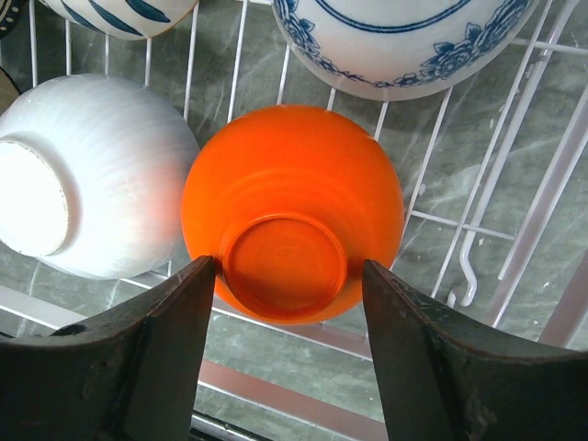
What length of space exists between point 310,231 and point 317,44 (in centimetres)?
7.3

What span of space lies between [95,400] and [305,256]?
0.088 metres

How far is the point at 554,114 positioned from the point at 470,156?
0.149 feet

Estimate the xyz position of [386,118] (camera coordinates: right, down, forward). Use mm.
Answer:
(56, -62, 214)

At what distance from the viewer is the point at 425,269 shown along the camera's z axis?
0.235 m

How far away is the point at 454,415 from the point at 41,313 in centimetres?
20.6

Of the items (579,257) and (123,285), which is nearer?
(579,257)

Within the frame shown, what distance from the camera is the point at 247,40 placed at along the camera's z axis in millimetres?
222

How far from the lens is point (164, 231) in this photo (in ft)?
0.608

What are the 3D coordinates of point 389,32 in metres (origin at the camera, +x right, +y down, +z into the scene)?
(0.033, -0.066, 0.124)

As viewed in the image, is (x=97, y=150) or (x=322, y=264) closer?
(x=322, y=264)

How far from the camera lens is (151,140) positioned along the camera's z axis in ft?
0.576

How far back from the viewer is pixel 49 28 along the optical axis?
0.254 meters

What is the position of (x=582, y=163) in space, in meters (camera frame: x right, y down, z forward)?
(0.159, -0.033, 0.195)

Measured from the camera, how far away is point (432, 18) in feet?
0.390

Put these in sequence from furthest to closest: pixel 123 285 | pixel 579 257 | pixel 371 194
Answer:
pixel 123 285 > pixel 579 257 > pixel 371 194

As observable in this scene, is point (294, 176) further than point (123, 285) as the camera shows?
No

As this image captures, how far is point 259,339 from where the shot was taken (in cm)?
28.7

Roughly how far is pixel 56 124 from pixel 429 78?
0.533 ft

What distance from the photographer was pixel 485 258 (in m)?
0.223

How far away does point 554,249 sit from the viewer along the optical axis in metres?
0.211

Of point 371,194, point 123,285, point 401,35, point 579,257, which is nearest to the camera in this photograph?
point 401,35
